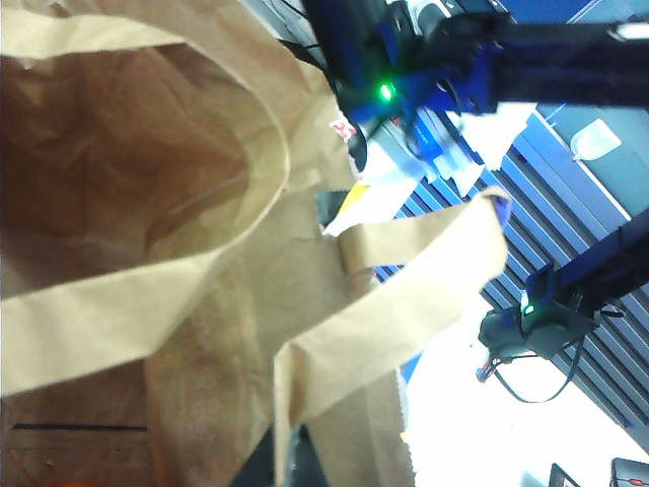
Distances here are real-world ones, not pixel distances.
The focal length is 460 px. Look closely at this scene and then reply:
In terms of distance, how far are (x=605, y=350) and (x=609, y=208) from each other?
0.408 metres

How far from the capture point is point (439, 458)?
504 millimetres

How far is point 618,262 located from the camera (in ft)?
1.410

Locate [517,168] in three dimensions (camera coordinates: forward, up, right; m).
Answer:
(0.973, 0.160, 0.389)

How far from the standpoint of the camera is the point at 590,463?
24.54 inches

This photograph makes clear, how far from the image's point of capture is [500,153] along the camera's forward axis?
2.128ft

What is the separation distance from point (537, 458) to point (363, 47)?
528 millimetres

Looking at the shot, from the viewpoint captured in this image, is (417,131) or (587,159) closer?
(417,131)

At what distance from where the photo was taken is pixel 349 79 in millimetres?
369

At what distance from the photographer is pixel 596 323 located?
470 millimetres

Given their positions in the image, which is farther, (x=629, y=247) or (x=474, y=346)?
(x=474, y=346)

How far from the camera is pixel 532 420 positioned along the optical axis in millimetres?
601

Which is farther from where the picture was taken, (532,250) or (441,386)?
(532,250)

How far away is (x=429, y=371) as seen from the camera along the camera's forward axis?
0.548 m

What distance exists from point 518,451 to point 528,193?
593 mm

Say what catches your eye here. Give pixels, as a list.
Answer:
- handle (406,294)

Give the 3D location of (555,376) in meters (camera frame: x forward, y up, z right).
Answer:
(0.656, -0.187, 0.315)

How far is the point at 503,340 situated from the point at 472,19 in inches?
14.35
